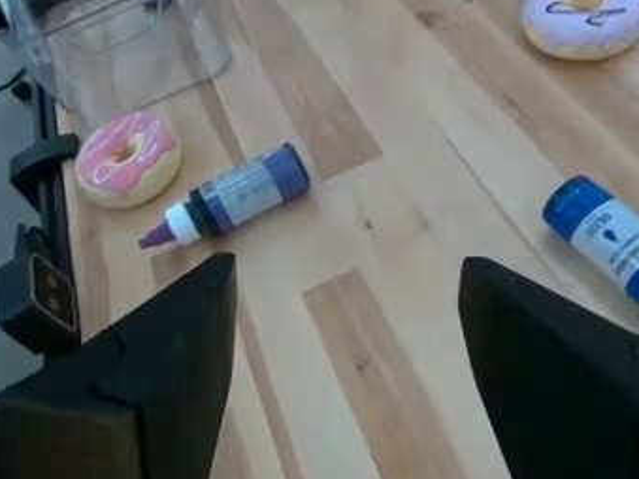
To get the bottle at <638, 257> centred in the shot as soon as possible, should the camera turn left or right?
right
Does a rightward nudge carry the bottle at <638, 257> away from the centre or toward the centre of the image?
away from the centre
